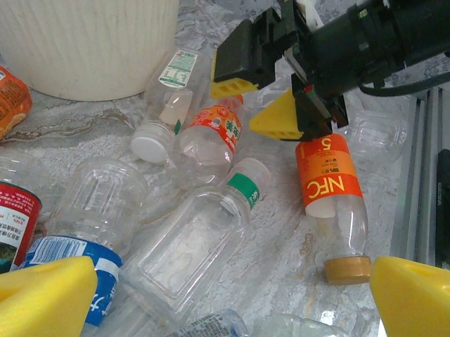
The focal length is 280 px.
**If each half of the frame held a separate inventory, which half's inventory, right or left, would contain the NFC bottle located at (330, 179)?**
Right

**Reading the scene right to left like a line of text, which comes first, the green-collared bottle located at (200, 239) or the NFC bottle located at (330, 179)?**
The NFC bottle

